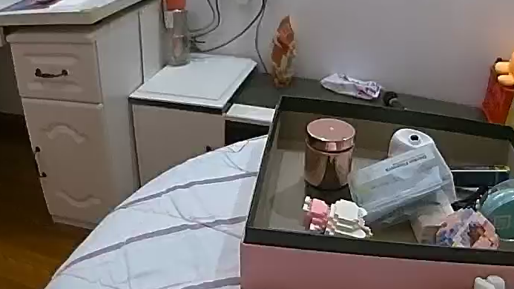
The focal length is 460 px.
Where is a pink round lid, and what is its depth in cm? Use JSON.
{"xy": [325, 133], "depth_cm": 41.8}
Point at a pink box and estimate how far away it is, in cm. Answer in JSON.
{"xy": [386, 266], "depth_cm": 31.9}
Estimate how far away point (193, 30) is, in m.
1.539
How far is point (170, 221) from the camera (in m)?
0.398
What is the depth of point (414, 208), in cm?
39.3
